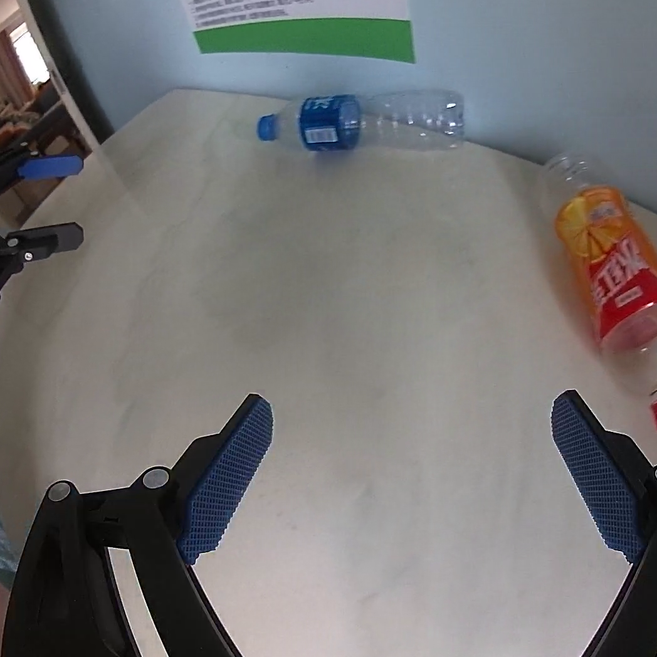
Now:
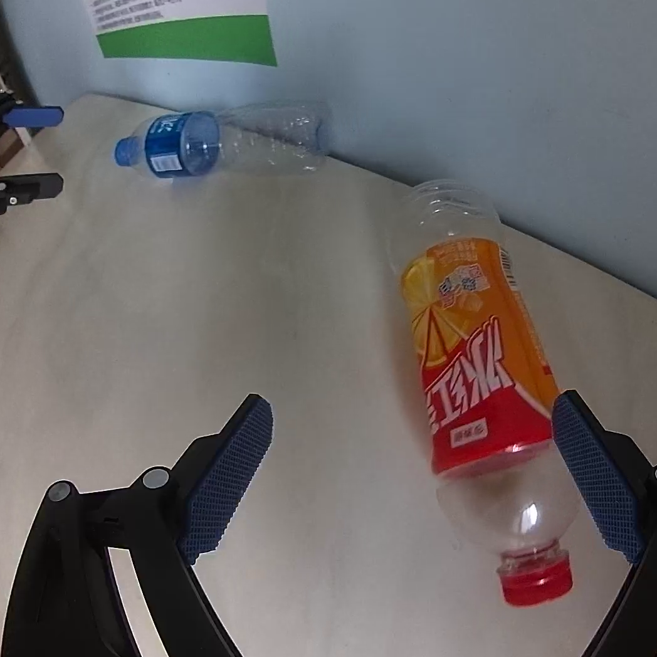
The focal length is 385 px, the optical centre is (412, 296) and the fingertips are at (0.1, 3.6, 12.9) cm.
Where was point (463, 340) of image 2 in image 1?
[614, 243]
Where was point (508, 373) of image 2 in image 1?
[645, 260]
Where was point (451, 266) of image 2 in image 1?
[596, 202]
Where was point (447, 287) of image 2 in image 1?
[597, 214]
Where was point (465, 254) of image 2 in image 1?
[604, 195]
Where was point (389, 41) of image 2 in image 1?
[520, 50]
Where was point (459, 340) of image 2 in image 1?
[612, 243]
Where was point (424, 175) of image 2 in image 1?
[545, 153]
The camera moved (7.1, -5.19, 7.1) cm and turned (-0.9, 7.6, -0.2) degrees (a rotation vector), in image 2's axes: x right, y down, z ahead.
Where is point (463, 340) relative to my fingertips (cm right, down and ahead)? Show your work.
Match in image 1: (614, 243)
Lens distortion: significant, but it mostly cancels in the depth
Corrected for the turn = (614, 243) rotated by (0.9, -7.6, 0.2) degrees = (553, 241)
Disparity in y = 241 - 340 = -99 px
Pixels from centre = 241 - 296 = -55 px
Depth = (focal length · move down - pixels from centre · move ahead) / disparity = (385 · (-5.19) - (-55) · 7.1) / (-99) = (-1998.15 - (-390.5)) / (-99) = -1607.65 / (-99) = 16.2 cm
Right of the camera = (x - centre x) · depth / focal length = (463 - 412) · 16.2 / 385 = 2.1 cm
Down from the camera = (y - centre y) · depth / focal length = (340 - 296) · 16.2 / 385 = 1.9 cm
From the fingertips = (right, down, depth) - fingertips = (2.1, 1.9, 16.2) - (0.1, 3.6, 12.9) = (2.0, -1.7, 3.3) cm
If I closed now, would that point be between the fingertips? no
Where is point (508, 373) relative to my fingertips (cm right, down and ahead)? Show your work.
Match in image 1: (645, 260)
Lens distortion: significant, but it mostly cancels in the depth
Corrected for the turn = (645, 260) rotated by (0.9, -7.6, 0.2) degrees = (580, 257)
Disparity in y = 257 - 373 = -116 px
Pixels from centre = 257 - 296 = -39 px
Depth = (focal length · move down - pixels from centre · move ahead) / disparity = (385 · (-5.19) - (-39) · 7.1) / (-116) = (-1998.15 - (-276.9)) / (-116) = -1721.25 / (-116) = 14.8 cm
Right of the camera = (x - centre x) · depth / focal length = (508 - 412) · 14.8 / 385 = 3.7 cm
Down from the camera = (y - centre y) · depth / focal length = (373 - 296) · 14.8 / 385 = 3.0 cm
From the fingertips = (right, down, depth) - fingertips = (3.7, 3.0, 14.8) - (0.1, 3.6, 12.9) = (3.6, -0.6, 1.9) cm
If I closed now, would that point be between the fingertips? no
